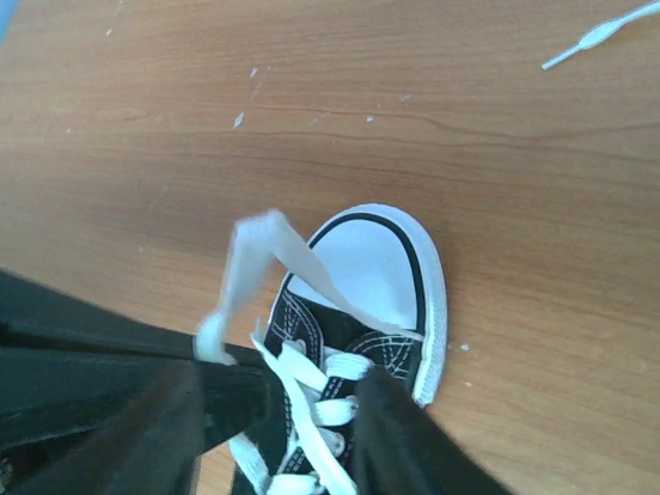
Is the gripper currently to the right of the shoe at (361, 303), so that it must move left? no
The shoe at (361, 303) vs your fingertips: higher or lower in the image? higher
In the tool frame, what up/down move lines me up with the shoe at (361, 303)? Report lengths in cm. 5.1 cm down
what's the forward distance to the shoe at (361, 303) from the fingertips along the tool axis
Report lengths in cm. 10.4 cm
